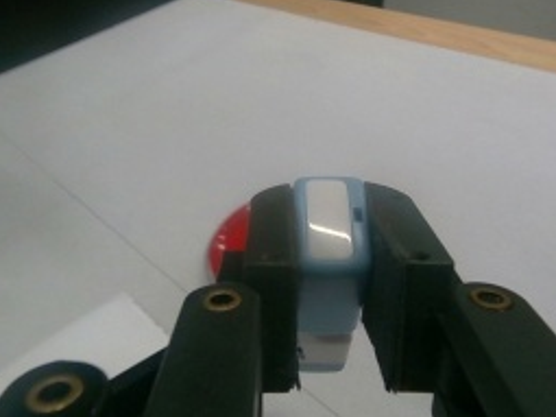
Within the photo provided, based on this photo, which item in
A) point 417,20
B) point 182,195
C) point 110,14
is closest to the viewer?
point 182,195

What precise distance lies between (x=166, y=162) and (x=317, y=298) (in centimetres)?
25.0

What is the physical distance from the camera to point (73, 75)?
445mm

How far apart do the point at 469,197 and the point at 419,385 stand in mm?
202

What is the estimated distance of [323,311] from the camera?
0.308 ft

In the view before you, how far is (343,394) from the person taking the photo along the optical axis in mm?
188

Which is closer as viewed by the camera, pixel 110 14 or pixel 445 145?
pixel 445 145

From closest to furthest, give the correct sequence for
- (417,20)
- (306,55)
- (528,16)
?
1. (306,55)
2. (417,20)
3. (528,16)

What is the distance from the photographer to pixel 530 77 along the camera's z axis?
1.122ft

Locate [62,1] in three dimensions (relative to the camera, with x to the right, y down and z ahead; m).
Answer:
(-0.283, -0.272, 0.615)

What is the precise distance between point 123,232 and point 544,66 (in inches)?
13.95

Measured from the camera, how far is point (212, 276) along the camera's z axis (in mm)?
242

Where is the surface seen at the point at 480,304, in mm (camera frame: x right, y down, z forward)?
(29, 14, 69)

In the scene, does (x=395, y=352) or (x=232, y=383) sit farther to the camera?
(x=395, y=352)

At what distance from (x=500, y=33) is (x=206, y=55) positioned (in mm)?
280

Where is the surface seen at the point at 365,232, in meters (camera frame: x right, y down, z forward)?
(0.016, 0.004, 0.089)

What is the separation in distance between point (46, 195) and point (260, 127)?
5.90 inches

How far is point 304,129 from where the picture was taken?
1.079 ft

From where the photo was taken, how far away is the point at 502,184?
26.4cm

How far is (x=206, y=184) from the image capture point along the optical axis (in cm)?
29.9

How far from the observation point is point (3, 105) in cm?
41.3

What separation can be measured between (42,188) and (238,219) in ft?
0.506

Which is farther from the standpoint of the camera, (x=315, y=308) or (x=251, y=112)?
(x=251, y=112)
